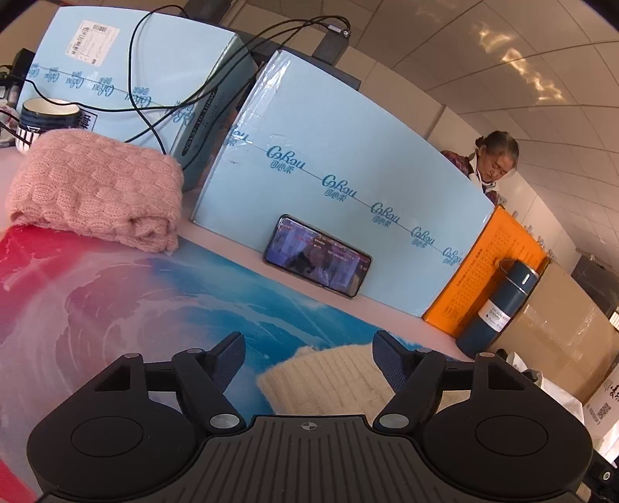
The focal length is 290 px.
Would you say the phone located at (300, 248) or the pink garment located at (82, 182) is farther from the camera?

The phone

What is the distance between the camera and the orange box located at (503, 238) (m)?

0.499 m

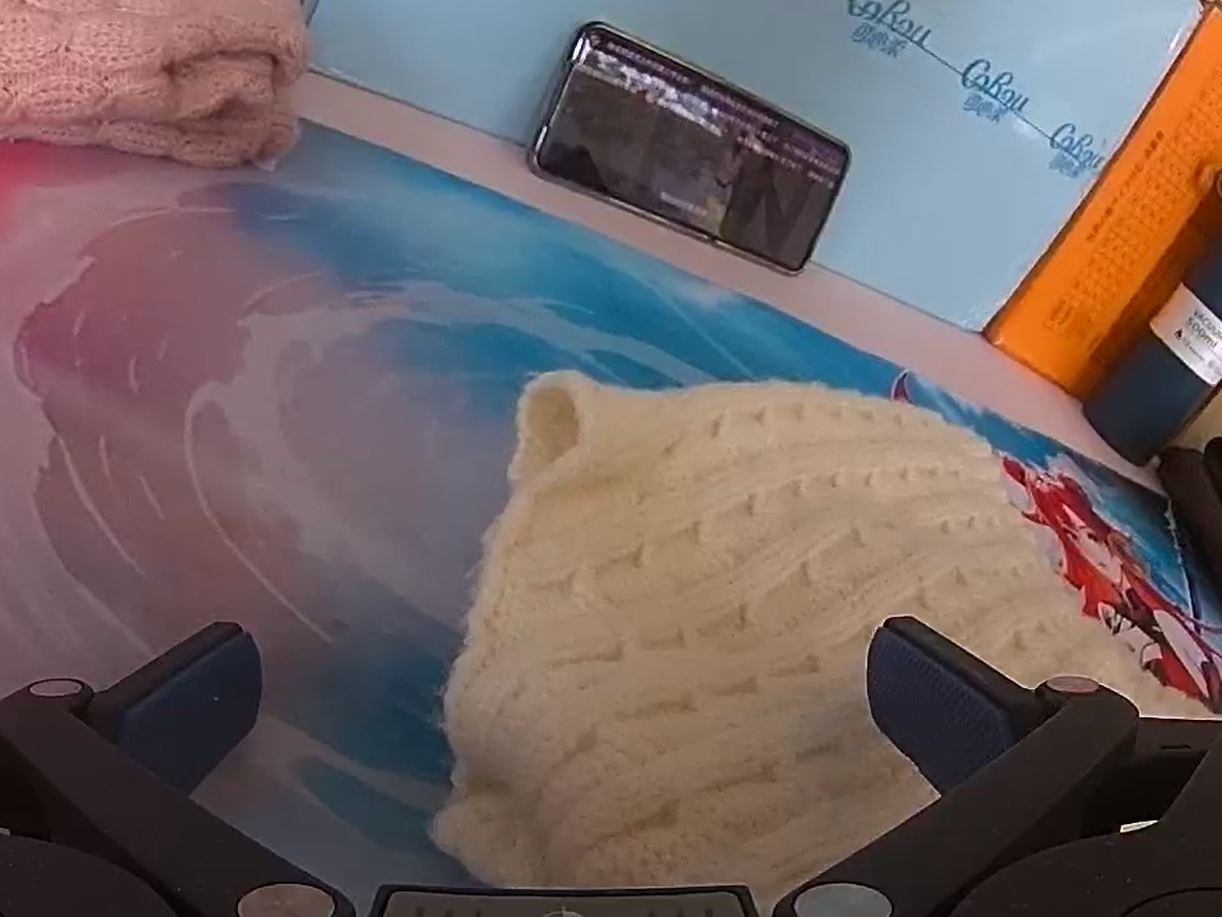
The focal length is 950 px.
What is the distance between the camera and the phone located at (638, 129) (m)?

0.428 m

